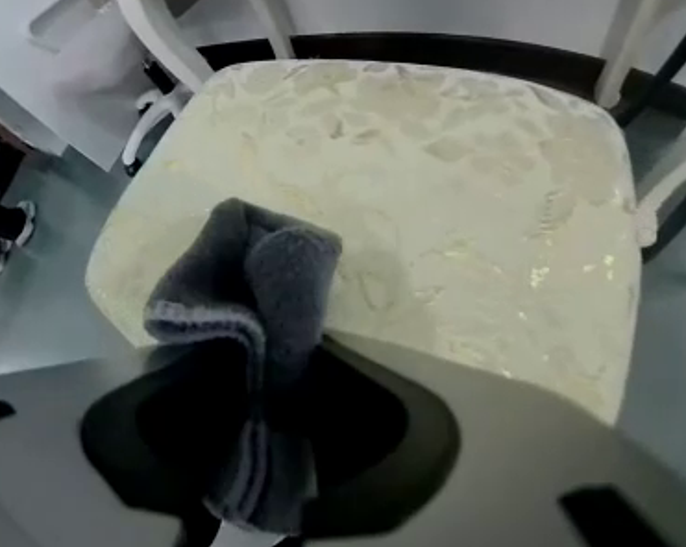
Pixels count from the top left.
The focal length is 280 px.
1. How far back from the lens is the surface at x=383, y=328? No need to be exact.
about 122 millimeters
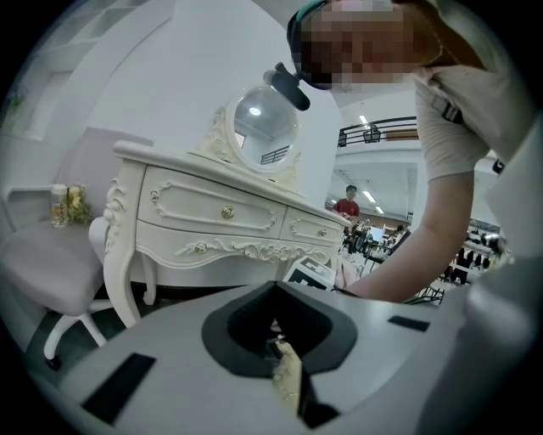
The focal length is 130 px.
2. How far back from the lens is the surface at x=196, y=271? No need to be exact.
about 681 millimeters
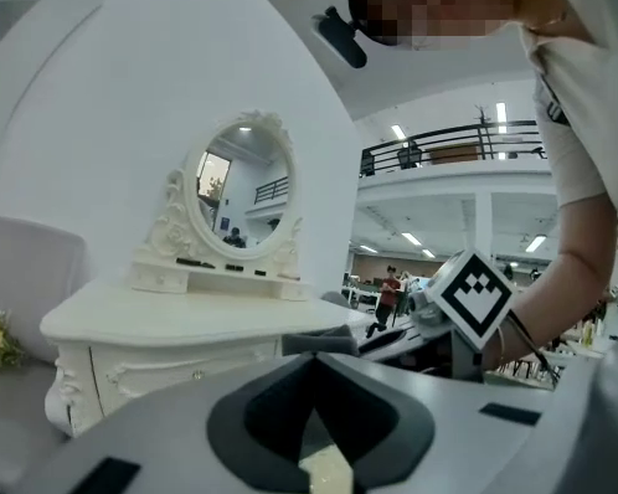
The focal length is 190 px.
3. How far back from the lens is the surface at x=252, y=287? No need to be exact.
about 721 millimeters
